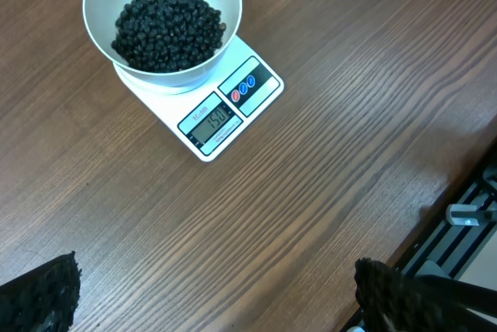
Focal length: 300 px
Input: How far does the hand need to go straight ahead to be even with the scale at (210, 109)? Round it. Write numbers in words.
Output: thirty centimetres
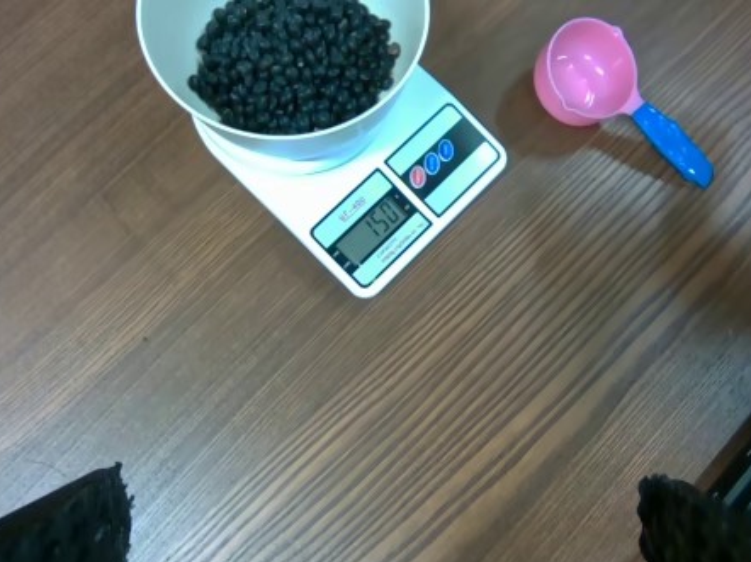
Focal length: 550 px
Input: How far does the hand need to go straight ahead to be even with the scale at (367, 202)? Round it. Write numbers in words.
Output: thirty centimetres
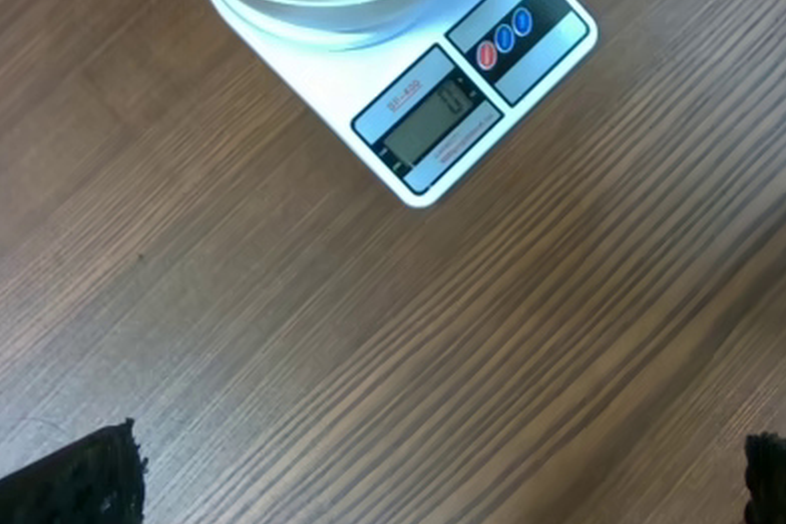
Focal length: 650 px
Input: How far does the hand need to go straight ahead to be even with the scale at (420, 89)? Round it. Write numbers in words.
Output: twenty-eight centimetres
